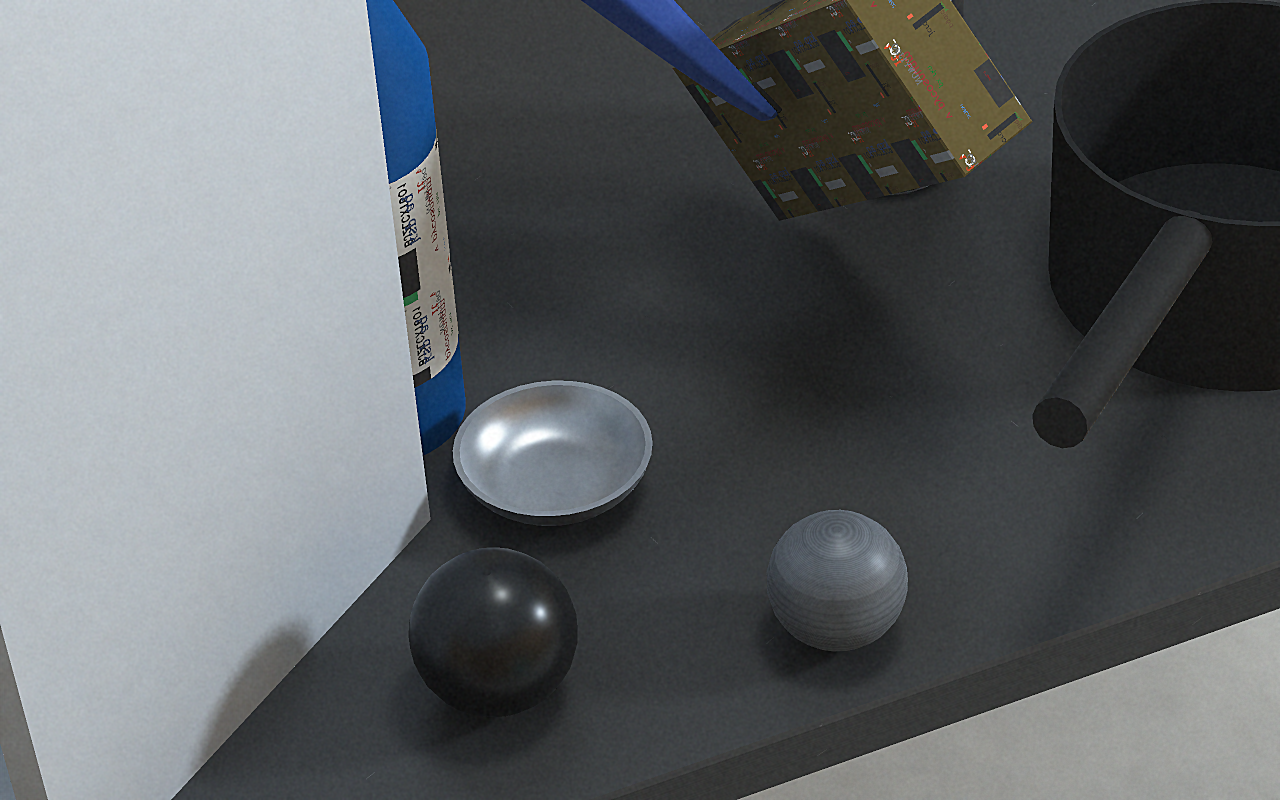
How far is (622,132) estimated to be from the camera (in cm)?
143.5

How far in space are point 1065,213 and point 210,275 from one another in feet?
1.407

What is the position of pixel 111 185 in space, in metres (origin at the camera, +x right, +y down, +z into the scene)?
(-0.176, -0.071, 0.958)

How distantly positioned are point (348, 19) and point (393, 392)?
18.0cm

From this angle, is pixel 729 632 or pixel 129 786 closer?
pixel 129 786

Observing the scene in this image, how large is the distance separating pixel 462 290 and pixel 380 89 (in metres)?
0.223

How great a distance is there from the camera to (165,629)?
1077 mm

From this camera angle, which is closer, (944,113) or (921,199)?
(944,113)

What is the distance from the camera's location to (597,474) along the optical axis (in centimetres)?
124.4

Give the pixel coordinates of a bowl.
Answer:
[552, 452]

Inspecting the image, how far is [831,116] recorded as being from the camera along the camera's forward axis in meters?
1.205

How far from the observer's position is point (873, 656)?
1163mm

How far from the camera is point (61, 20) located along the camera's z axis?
90.8 cm

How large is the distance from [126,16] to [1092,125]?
55.7 cm

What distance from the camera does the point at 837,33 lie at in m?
1.149

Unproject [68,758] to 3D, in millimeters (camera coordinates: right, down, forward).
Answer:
(-208, 131, 1049)

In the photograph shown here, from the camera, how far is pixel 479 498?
47.65 inches

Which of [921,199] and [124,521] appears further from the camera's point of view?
[921,199]
